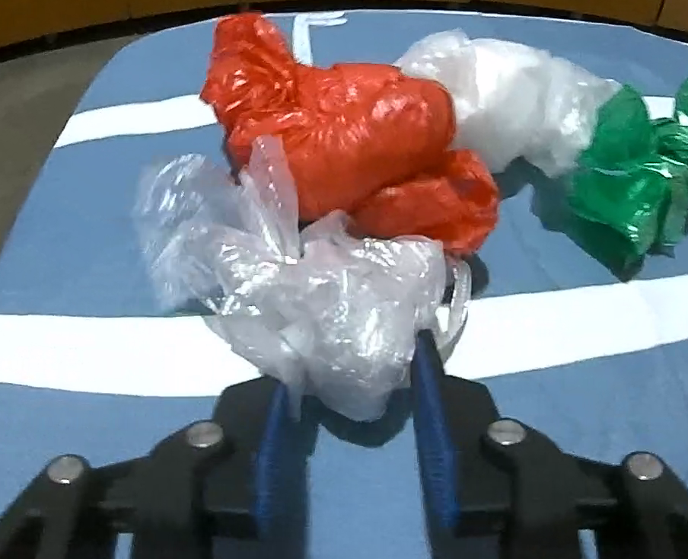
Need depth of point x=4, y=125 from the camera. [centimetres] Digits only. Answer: 106
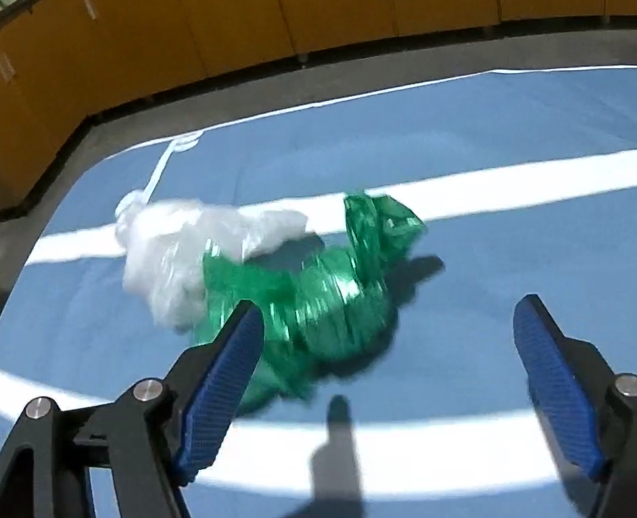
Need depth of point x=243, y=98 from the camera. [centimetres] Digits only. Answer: 144
